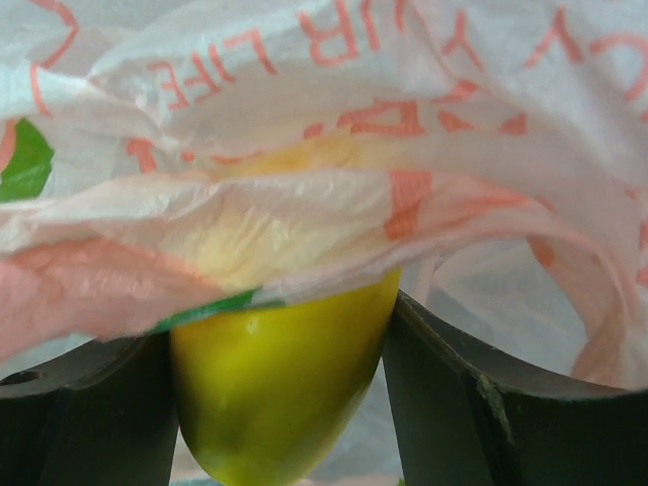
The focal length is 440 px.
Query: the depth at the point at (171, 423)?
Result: 11.1 centimetres
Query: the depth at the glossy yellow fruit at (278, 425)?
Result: 10.2 centimetres
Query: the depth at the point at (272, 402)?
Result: 9.8 centimetres
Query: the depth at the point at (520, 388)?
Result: 6.6 centimetres
